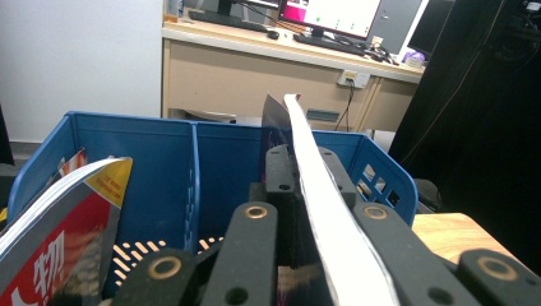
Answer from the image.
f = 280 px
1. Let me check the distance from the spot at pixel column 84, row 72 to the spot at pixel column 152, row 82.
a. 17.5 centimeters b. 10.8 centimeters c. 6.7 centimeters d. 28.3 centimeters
d. 28.3 centimeters
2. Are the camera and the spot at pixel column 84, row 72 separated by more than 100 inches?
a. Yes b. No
b. No
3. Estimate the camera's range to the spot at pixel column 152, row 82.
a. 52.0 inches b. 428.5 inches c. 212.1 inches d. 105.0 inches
a. 52.0 inches
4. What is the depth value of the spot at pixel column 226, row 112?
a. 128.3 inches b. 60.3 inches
b. 60.3 inches
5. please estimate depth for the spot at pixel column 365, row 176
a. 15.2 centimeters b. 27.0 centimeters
b. 27.0 centimeters
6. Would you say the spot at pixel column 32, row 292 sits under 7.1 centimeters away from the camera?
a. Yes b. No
b. No
